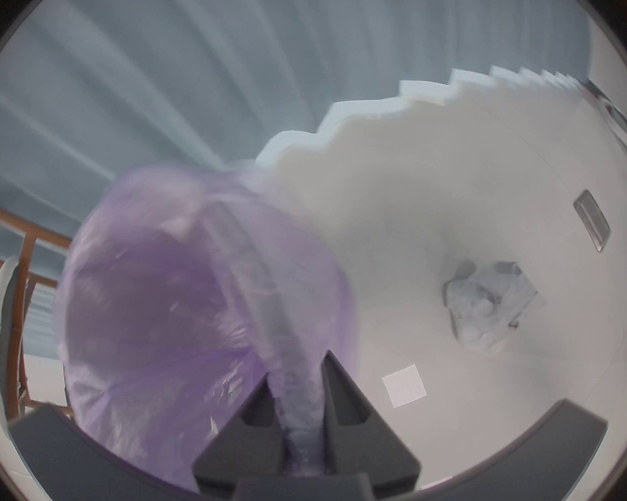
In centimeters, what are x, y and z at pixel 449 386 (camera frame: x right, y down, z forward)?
(18.2, 17.6, 17.6)

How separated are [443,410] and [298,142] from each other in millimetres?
582

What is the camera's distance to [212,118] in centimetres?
28.9

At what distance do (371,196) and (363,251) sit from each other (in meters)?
0.104

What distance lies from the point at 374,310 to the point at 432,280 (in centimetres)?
9.4

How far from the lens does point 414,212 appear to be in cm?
27.8

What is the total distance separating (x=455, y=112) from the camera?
31.6 centimetres

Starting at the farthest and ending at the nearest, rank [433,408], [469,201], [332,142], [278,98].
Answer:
[332,142], [278,98], [469,201], [433,408]

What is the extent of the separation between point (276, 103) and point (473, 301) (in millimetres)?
483

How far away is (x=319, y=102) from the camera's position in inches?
13.95

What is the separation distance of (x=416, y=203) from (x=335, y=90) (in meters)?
0.348

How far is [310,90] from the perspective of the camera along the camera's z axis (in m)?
0.311

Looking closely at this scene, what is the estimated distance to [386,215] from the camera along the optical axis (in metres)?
0.292

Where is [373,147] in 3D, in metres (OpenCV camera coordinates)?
(0.125, -0.213, 0.350)

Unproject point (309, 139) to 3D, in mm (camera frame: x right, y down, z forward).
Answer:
(-9, -267, 414)

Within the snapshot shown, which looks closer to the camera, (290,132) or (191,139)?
(191,139)

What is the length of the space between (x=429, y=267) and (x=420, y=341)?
10.4 cm

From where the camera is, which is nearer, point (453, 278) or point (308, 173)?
point (453, 278)

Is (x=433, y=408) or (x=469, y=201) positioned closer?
(x=433, y=408)

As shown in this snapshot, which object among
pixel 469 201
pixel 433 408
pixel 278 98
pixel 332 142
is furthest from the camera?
pixel 332 142

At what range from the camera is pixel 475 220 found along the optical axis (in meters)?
0.238

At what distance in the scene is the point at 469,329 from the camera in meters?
0.174

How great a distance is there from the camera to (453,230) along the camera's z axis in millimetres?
247
